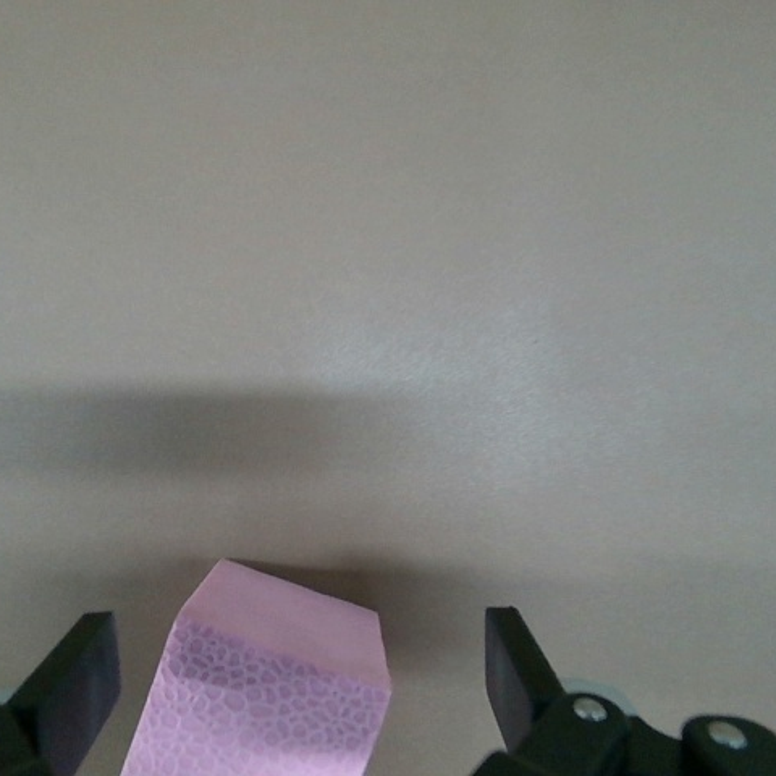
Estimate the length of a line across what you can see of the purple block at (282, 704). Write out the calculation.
True size ≈ 5.7 cm
Endpoints: (161, 663), (376, 737)
Size in the image = √((376 - 161)² + (737 - 663)²) = 227 px
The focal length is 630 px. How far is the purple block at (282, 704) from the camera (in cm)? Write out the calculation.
Distance from the camera = focal length · true size / size in the image = 630 · 5.7 / 227 = 15.8 cm
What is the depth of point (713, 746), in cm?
9.3
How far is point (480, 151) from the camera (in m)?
0.219
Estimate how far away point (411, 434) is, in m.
0.217
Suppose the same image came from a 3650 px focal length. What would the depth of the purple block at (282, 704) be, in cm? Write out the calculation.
Distance from the camera = focal length · true size / size in the image = 3650 · 5.7 / 227 = 91.7 cm
